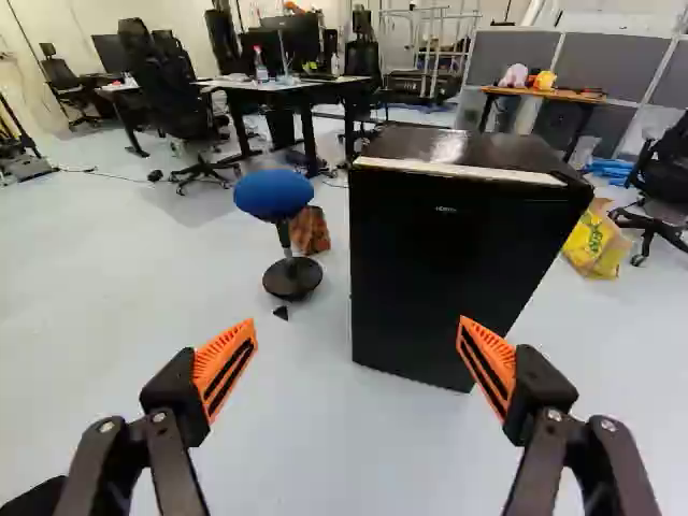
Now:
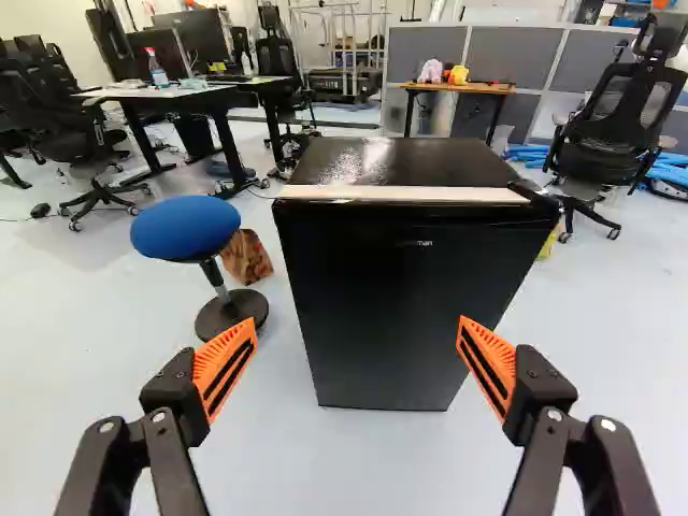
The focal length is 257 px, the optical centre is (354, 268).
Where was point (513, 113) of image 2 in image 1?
[602, 125]
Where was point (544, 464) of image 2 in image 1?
on the gripper
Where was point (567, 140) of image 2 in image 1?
[655, 156]
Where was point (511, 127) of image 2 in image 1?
[597, 139]
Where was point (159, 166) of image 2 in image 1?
[249, 150]
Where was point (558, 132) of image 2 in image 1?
[646, 147]
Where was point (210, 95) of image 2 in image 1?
[300, 90]
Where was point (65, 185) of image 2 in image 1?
[174, 158]
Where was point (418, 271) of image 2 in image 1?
[459, 238]
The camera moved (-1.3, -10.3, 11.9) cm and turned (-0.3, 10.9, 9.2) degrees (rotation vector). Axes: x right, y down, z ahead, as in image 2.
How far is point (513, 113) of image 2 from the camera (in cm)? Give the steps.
Match in image 1: (602, 125)
Lens distortion: too large to triangulate
Depth ≈ 266.3 cm
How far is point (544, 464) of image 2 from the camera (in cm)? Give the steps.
Match in image 1: it moves with the camera, so can't triangulate
Depth ≈ 8.6 cm
